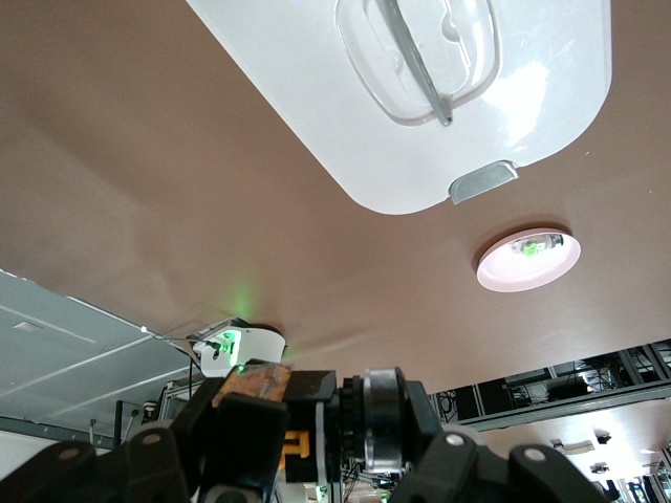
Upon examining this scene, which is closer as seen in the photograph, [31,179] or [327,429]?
[327,429]

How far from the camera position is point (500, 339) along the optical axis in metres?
1.053

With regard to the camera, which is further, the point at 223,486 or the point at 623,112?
the point at 623,112

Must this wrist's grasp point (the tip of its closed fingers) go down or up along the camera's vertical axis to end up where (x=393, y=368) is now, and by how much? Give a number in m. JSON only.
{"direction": "up", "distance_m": 0.022}

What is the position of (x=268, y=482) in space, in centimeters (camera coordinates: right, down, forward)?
(-2.1, 6.7, 11.9)

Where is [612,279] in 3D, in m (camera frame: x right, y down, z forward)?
(0.577, 0.049, 0.849)

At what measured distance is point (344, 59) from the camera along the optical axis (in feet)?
0.944

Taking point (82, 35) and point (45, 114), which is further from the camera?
point (45, 114)

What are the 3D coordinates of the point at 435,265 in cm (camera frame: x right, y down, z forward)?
(18.2, 1.8, 76.5)

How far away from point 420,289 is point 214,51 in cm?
57.8

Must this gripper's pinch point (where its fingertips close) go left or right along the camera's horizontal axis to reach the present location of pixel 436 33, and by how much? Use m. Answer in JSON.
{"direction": "right", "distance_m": 0.077}

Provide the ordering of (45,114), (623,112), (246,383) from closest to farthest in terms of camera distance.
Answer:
(246,383), (45,114), (623,112)

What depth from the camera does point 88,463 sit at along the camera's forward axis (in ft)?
0.336

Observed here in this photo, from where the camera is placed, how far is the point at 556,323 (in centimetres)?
99.9

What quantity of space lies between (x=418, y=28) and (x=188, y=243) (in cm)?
52.0

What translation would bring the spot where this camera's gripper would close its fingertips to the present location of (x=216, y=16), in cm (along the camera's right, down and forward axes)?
(-6.9, -21.8, 9.7)

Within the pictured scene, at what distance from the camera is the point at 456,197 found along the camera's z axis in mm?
396

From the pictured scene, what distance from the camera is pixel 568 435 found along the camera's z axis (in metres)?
2.113

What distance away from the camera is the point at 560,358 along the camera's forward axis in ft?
3.922

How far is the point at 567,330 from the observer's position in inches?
40.85

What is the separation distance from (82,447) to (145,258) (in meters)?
0.650

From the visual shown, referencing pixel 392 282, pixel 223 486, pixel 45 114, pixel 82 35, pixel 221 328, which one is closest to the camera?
pixel 223 486

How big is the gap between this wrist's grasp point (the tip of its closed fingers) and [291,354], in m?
0.914

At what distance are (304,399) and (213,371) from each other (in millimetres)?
870

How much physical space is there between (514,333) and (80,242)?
3.193 ft

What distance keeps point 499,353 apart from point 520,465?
1.128 meters

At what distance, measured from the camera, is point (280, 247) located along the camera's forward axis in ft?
2.290
